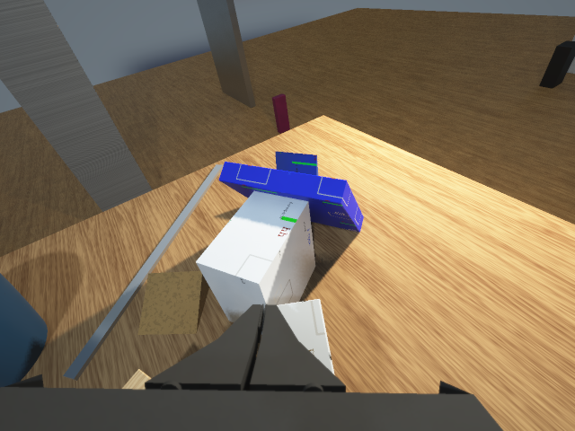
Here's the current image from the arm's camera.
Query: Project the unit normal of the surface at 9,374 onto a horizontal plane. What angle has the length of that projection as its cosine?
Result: approx. 9°
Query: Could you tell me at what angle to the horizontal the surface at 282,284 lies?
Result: approx. 90°
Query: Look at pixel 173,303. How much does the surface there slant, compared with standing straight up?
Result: approx. 66°
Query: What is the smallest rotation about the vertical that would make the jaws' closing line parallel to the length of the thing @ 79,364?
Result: approx. 77°
